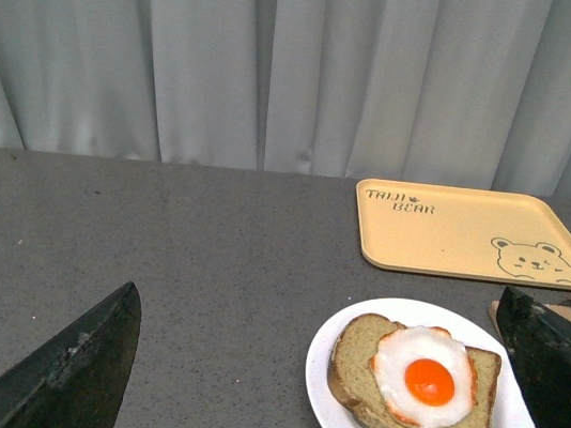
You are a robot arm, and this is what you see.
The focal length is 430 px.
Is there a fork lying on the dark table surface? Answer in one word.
No

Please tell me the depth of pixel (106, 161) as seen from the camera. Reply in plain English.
The range from the camera to pixel (106, 161) is 76 centimeters.

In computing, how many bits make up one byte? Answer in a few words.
Eight bits

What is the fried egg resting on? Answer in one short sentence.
The fried egg is resting on a slice of brown bread.

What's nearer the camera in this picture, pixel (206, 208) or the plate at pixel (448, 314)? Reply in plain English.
The nearer to the camera, of pixel (206, 208) and the plate at pixel (448, 314), is the plate at pixel (448, 314).

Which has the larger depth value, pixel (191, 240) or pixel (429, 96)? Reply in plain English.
Between pixel (191, 240) and pixel (429, 96), the one lying at greater depth is pixel (429, 96).

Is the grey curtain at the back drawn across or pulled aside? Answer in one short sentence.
The grey curtain is drawn across the back.

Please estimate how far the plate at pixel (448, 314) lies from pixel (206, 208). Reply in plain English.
The plate at pixel (448, 314) and pixel (206, 208) sit about 37 centimeters from each other.

